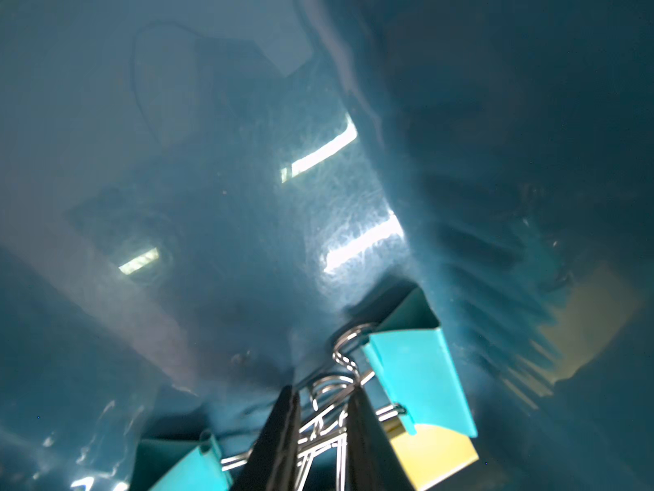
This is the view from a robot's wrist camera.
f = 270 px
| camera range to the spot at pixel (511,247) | 2.4 inches. |
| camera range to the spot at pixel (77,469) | 3.5 inches. |
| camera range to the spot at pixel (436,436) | 4.2 inches. |
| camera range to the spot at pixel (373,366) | 3.6 inches. |
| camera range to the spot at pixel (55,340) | 2.8 inches. |
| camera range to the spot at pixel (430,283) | 3.7 inches. |
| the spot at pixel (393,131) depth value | 2.7 inches. |
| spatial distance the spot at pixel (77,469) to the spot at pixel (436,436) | 4.9 inches. |
